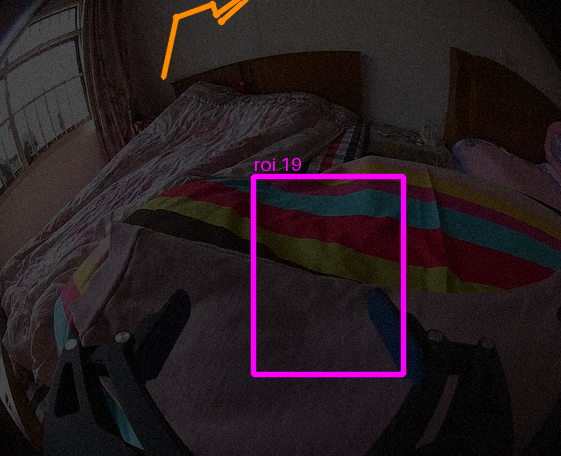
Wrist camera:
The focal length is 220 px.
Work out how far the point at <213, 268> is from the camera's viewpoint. Looks like 17.9 cm.
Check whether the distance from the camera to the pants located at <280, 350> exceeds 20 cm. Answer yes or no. no
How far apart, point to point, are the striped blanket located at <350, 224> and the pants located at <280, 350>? Roughly 17.4 cm.
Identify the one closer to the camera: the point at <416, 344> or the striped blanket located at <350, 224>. Looks like the point at <416, 344>.
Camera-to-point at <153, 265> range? It's about 17.8 cm away.
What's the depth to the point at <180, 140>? Looks like 110.0 cm.
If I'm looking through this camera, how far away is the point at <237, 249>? Looks like 22.1 cm.
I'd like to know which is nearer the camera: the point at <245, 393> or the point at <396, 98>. The point at <245, 393> is in front.
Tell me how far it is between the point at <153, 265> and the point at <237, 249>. approx 8.8 cm
